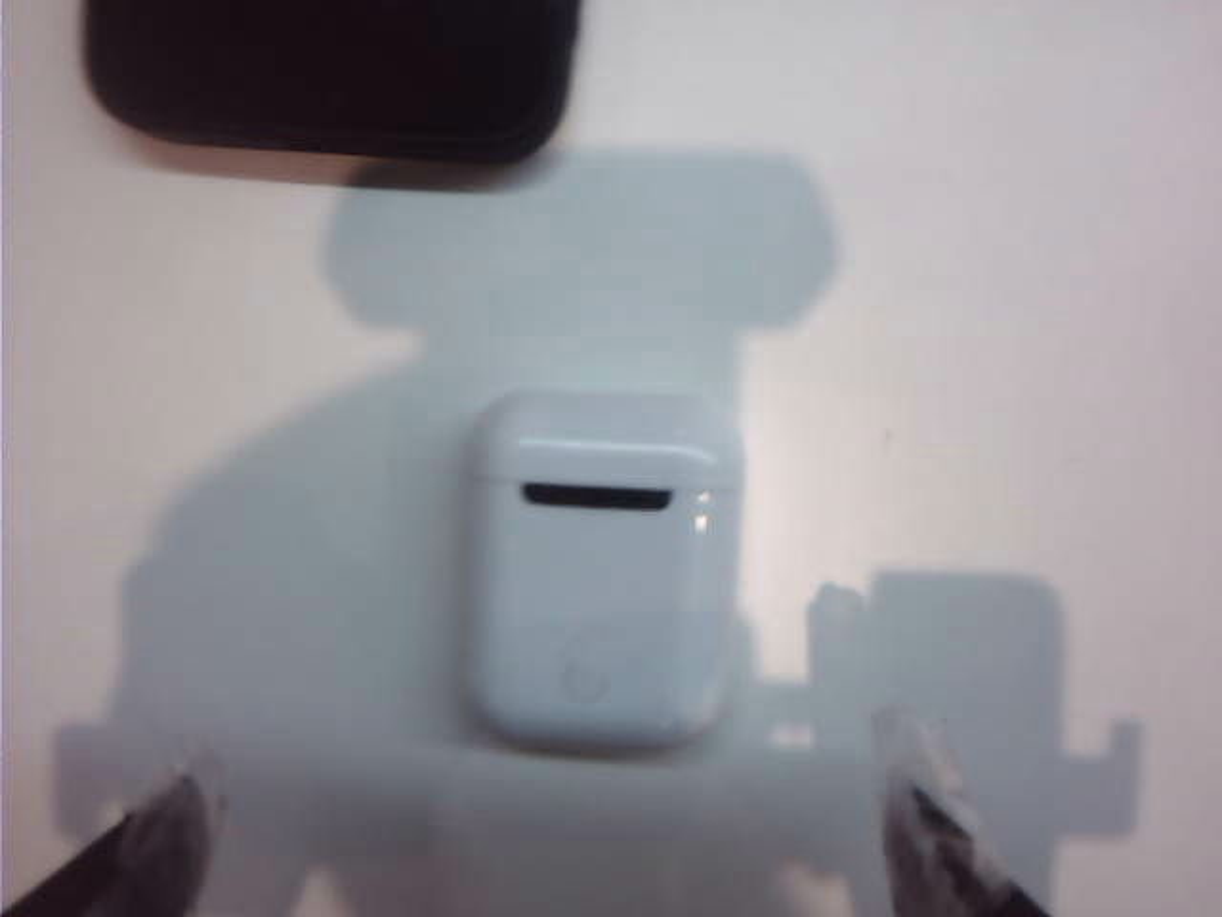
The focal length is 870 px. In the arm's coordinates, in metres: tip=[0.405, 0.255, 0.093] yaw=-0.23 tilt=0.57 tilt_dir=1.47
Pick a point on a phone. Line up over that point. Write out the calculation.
Phone: pixel (461, 81)
Spot straight below the gripper: (580, 714)
Offset right in the picture ≈ -0.023 m
Offset up in the picture ≈ 0.096 m
Picture right, in the arm's axes = (cos(yaw), sin(yaw)) = (cos(-0.23), sin(-0.23)) = (0.974, -0.228)
Picture up, in the arm's axes = (-sin(yaw), cos(yaw)) = (0.228, 0.974)
Move = offset right × picture right + offset up × picture up = -0.023 × (0.974, -0.228) + 0.096 × (0.228, 0.974) = (-0.001, 0.099) m
Target = tip + move = (0.405, 0.255) + (-0.001, 0.099) = (0.404, 0.354) m
Distance to move = √((-0.001)² + 0.099²) = 0.099 m
Lined up before the move (within 0.02 m)? 0.099 ≥ 0.02, so no
